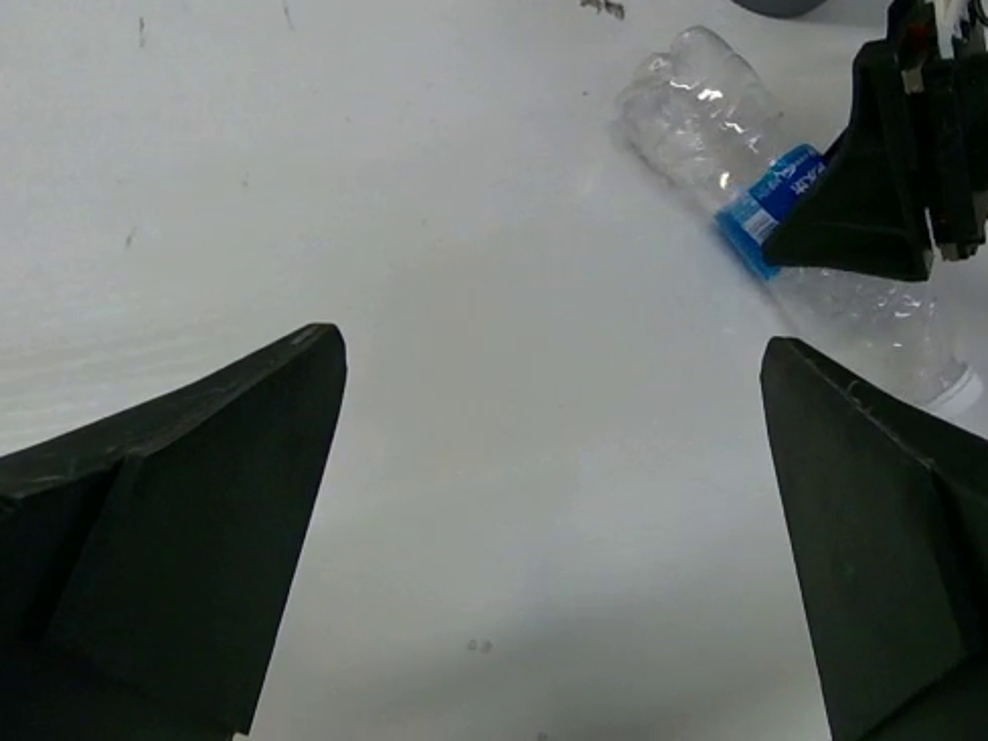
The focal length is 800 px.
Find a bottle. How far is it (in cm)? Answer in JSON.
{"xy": [699, 118], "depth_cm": 43.6}
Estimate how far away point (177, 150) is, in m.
0.334
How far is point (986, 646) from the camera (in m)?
0.067
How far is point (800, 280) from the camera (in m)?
0.393
